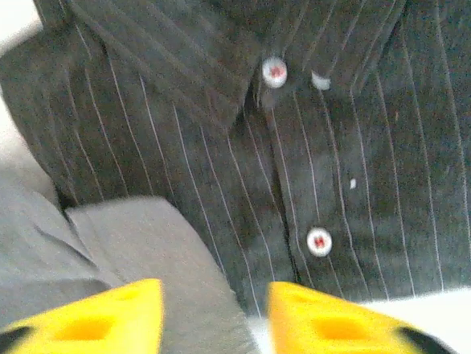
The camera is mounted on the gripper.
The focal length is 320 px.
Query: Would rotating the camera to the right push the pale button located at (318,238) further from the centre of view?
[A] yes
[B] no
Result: B
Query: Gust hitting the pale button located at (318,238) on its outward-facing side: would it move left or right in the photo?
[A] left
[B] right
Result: A
